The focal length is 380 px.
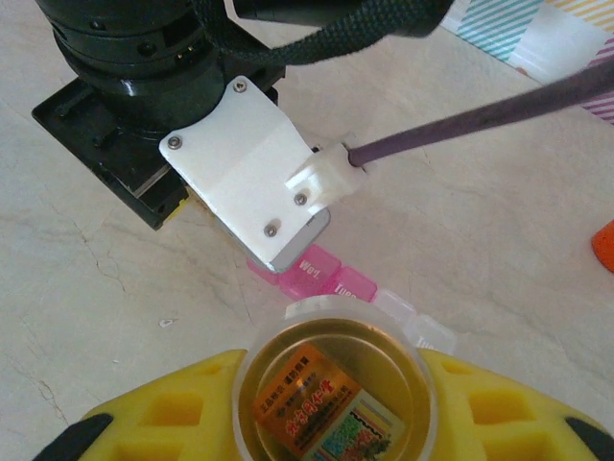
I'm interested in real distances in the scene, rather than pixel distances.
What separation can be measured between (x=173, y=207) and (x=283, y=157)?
0.07 meters

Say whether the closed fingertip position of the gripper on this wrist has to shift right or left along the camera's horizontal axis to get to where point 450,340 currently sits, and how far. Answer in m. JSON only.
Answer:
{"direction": "right", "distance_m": 0.100}

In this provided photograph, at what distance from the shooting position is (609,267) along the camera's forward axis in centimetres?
31.5

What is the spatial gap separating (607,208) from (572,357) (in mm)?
183

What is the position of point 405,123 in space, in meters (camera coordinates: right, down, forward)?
(0.109, -0.115, 0.400)

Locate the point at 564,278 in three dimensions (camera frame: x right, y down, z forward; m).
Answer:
(0.214, 0.038, 0.305)

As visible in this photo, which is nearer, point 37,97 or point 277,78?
point 277,78

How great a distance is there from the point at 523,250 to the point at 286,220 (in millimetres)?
247

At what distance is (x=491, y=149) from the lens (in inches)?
15.51

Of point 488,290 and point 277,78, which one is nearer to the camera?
point 277,78

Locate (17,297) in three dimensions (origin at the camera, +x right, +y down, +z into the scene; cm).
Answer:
(-18.1, 4.1, 23.7)

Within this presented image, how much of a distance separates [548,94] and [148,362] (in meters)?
0.23

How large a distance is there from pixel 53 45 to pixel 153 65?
1.231 ft

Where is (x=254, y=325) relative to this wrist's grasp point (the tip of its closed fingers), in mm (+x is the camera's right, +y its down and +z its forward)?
(-33, 26, 154)

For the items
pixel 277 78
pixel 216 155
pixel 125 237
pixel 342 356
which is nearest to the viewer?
pixel 342 356

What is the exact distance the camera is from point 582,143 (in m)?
0.42

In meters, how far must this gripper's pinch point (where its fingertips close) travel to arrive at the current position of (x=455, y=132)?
0.08

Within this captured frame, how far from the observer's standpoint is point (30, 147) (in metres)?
0.31

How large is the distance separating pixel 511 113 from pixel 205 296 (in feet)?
0.69

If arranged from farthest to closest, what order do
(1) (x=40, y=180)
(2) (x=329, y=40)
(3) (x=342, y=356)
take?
1. (1) (x=40, y=180)
2. (2) (x=329, y=40)
3. (3) (x=342, y=356)

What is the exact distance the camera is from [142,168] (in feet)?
0.54

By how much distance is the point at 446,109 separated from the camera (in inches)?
16.83

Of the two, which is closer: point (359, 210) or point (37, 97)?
point (359, 210)

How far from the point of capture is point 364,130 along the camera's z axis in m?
0.38

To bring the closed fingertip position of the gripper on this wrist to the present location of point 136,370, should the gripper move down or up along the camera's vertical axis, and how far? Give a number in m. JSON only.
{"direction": "down", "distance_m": 0.047}

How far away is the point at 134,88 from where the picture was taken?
0.13 metres

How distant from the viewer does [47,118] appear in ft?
0.54
